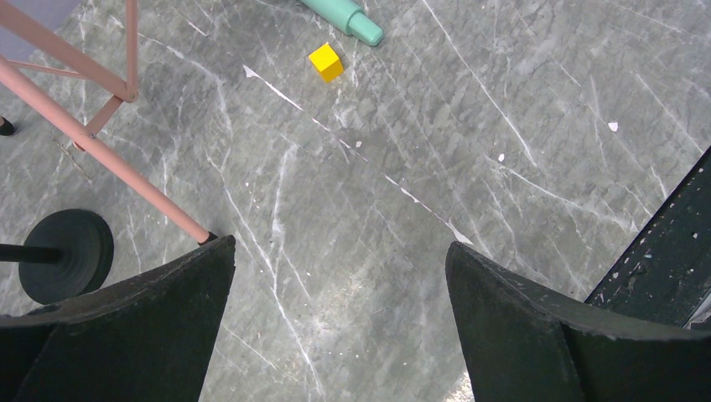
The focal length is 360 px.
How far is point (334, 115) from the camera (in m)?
0.393
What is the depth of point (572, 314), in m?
0.075
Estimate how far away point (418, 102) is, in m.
0.380
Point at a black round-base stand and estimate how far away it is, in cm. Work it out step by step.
Pixel: (65, 255)
Endpoints: (22, 285), (109, 228)
Size in the image = sqrt((109 - 22)^2 + (285 - 228)^2) = 104 px
Actual size: about 10.9 cm
Distance from the camera = focal length * actual size / size in the image = 360 * 10.9 / 104 = 37.7 cm
